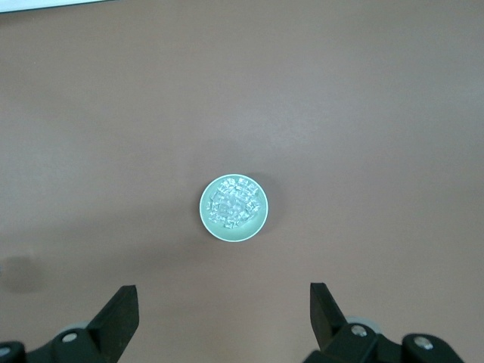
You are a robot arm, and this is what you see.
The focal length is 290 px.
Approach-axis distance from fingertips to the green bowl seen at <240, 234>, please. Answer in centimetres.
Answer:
Approximately 42.2 centimetres
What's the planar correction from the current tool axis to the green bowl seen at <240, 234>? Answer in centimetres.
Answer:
Right: 0.9 centimetres; down: 9.4 centimetres
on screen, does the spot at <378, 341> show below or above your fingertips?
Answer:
Below
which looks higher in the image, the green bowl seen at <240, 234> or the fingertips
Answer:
The green bowl seen at <240, 234>
